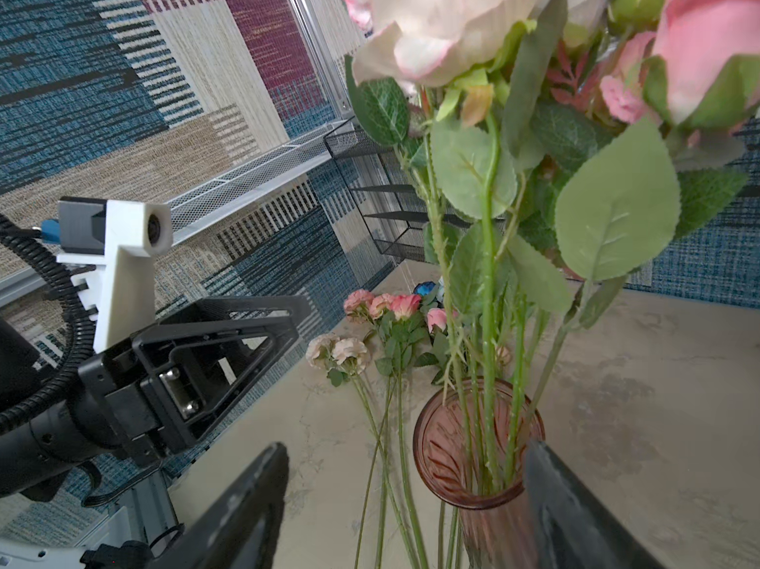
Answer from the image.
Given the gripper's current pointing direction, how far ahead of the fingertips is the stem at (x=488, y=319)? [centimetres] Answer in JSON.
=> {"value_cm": 10.5}
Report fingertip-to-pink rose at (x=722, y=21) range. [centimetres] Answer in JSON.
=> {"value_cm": 15.7}
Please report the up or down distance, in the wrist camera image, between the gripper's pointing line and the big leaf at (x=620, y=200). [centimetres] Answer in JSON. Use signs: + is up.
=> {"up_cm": 5.4}
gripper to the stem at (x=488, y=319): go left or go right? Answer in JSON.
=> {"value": "right"}
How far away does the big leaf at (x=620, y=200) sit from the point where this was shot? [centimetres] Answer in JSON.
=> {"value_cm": 13.3}
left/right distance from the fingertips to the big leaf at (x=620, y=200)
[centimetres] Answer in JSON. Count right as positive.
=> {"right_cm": 8.4}
